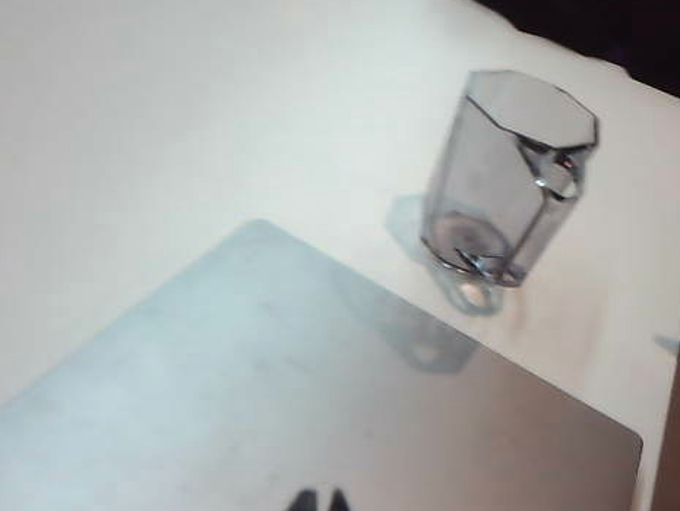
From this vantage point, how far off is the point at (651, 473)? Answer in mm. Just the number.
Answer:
318
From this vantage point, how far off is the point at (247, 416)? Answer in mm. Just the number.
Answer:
274
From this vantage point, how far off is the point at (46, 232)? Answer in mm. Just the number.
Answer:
356
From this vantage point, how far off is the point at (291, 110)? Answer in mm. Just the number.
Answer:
502
